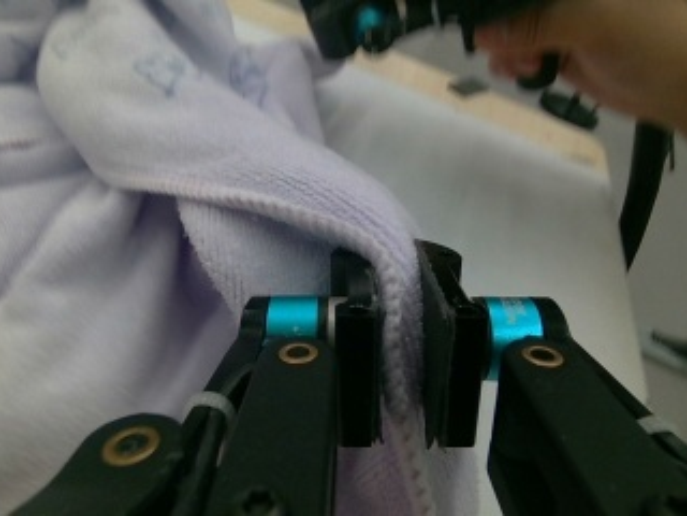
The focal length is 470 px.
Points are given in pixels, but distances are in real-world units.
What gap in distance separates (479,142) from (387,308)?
10.23 inches

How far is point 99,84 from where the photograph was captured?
6.57 inches

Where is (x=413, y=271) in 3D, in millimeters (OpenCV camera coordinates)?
(14, 3, 95)

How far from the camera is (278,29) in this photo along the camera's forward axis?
37.0 cm

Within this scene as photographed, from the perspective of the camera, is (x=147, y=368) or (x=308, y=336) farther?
(x=147, y=368)

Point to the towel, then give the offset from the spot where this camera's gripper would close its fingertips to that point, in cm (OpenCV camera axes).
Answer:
(106,269), offset (-9.3, -0.3, 4.9)

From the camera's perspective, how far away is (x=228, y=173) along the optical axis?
12.3 cm

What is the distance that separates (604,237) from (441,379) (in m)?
0.25

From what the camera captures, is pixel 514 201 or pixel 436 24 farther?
pixel 514 201

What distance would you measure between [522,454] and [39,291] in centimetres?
14.4

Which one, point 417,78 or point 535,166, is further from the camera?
point 417,78

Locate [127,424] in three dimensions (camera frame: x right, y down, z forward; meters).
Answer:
(-0.027, 0.021, 0.058)

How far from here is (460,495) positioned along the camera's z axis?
0.327 feet

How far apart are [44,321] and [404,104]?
265 millimetres

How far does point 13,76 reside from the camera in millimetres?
205

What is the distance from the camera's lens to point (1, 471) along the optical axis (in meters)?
0.11

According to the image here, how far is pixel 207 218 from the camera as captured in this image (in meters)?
0.12

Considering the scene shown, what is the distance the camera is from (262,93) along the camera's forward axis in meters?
0.21
